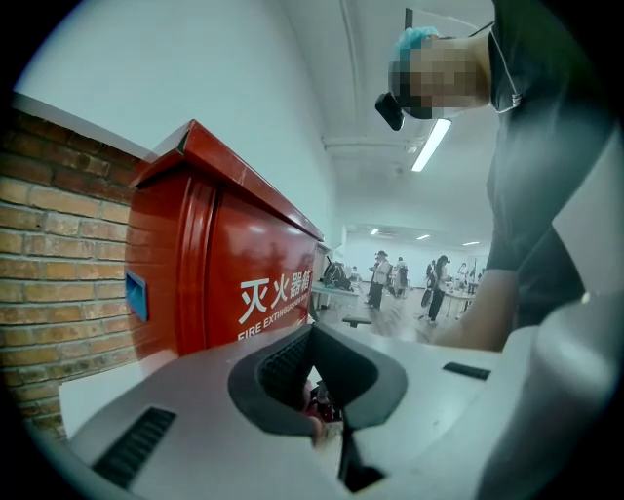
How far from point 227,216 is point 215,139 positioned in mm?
57

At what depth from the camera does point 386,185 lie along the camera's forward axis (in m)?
2.875

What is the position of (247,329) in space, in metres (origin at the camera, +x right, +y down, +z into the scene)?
(-0.067, 0.084, 0.138)

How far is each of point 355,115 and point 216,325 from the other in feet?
7.941

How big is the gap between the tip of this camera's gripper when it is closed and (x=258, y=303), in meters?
0.082

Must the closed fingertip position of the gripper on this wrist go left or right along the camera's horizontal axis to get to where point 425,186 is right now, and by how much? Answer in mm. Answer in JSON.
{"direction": "right", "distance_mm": 2469}

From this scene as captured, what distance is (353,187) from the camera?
10.225 ft

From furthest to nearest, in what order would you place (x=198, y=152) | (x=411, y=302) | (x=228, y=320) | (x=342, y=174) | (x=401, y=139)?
(x=411, y=302) > (x=342, y=174) > (x=401, y=139) > (x=228, y=320) > (x=198, y=152)

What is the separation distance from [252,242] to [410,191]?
143.13 inches

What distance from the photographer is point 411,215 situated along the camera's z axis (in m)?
2.823

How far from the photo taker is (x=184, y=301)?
7.6 cm

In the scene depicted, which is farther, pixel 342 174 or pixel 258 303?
pixel 342 174

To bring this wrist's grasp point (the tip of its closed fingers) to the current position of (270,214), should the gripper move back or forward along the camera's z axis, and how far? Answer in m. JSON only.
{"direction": "forward", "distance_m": 0.056}

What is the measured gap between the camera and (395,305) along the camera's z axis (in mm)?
3446

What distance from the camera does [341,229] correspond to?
3.391m

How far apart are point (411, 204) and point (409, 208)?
109mm

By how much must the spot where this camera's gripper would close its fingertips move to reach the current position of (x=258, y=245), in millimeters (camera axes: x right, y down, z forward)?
(-62, -58, 40)

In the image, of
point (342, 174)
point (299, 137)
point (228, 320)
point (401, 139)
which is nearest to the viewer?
point (228, 320)

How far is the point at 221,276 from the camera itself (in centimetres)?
10.6

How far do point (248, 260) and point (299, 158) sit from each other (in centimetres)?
132.5

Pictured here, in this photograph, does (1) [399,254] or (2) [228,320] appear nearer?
(2) [228,320]

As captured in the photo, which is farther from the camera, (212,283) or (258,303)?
(258,303)

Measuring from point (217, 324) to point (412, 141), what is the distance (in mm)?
2535

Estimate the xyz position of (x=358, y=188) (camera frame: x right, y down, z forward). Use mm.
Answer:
(1072, -1376, 3092)

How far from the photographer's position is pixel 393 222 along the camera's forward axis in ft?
9.818

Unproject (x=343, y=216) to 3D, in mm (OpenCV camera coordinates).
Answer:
(767, -786, 3328)

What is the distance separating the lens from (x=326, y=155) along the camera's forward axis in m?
2.052
